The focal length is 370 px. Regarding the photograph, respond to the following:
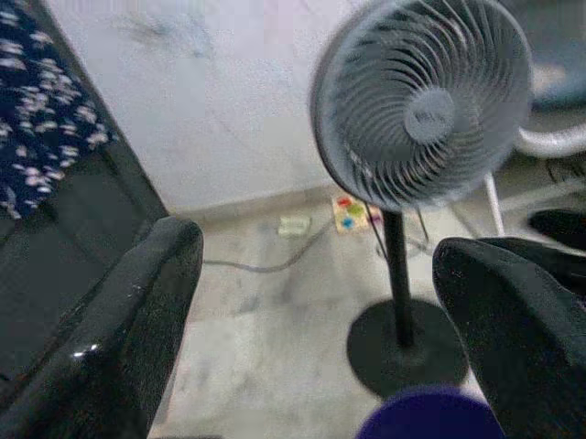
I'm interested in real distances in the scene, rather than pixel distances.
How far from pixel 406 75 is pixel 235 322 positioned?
2.740ft

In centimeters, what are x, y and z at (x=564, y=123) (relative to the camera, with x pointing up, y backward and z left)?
(20.2, -79.8, -57.8)

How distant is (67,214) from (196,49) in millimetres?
562

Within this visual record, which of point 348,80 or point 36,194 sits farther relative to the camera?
point 36,194

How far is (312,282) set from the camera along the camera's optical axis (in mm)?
1091

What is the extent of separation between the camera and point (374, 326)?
920 millimetres

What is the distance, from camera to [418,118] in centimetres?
42.3

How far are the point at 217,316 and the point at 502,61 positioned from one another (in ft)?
3.038

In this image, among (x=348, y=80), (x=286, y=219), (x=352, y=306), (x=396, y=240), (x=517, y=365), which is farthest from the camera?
(x=286, y=219)

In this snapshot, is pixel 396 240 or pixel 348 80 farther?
pixel 396 240

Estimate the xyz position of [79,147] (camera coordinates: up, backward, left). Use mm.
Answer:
(170, -913, 531)

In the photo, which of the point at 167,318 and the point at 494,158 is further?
the point at 494,158

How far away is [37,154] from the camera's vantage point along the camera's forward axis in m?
0.792

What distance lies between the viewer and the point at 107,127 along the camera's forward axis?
96.0cm

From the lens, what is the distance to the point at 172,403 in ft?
3.002

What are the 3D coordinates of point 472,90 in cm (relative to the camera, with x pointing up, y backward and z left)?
(14.7, -42.9, -20.5)

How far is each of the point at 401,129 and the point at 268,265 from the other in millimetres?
819

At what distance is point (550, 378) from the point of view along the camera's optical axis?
60 mm

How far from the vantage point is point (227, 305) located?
43.24 inches

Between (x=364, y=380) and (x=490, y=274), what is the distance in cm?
84.9

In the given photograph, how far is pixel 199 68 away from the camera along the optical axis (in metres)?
1.083

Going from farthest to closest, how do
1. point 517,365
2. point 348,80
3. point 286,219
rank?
point 286,219 → point 348,80 → point 517,365

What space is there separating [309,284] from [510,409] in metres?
1.028
